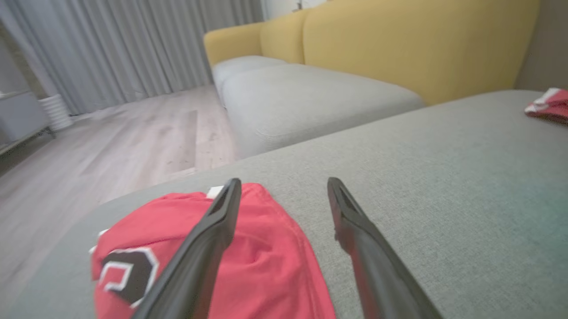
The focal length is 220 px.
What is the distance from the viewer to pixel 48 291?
220 millimetres

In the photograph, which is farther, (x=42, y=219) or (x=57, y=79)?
(x=57, y=79)

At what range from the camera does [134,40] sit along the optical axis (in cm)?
270.7

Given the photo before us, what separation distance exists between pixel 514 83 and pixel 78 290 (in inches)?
44.72

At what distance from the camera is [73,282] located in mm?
224

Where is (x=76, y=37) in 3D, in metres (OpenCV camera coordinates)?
(-2.522, -1.603, 2.484)

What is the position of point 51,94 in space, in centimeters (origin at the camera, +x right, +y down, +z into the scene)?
(-282.2, -90.8, 247.9)

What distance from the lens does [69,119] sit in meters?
2.328

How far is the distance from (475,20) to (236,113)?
77.9 cm

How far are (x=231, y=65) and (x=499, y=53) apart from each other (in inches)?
68.95

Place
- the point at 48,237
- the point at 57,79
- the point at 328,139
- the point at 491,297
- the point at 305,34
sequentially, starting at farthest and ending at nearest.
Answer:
the point at 57,79 > the point at 305,34 > the point at 48,237 > the point at 328,139 > the point at 491,297

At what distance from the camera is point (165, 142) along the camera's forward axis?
1.497 meters

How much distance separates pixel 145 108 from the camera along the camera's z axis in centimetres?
254.1

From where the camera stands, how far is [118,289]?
147 millimetres

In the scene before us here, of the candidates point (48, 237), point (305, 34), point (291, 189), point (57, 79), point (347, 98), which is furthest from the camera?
point (57, 79)

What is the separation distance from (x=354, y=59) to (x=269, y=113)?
610mm

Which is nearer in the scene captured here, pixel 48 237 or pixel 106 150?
pixel 48 237

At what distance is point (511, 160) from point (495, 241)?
14.7cm

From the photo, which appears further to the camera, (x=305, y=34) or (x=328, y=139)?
(x=305, y=34)

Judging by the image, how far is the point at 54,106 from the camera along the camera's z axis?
2.159 metres

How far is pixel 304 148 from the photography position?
39.2 cm

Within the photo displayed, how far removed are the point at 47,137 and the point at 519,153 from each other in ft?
10.961

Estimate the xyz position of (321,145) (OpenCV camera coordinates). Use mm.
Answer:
(67, -44, 393)
